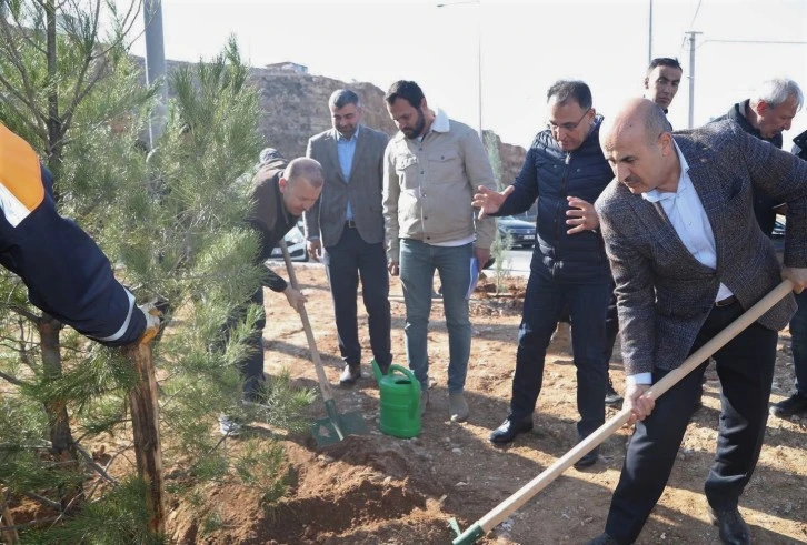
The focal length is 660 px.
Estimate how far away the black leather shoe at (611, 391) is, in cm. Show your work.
Edges: (608, 377), (622, 401)
True size across the view ~ 16.5 cm
Size in the image = sqrt((622 - 608)**2 + (401 - 377)**2) = 28 px
Distance = focal length * true size / size in the image = 660 * 16.5 / 28 = 388.9 cm
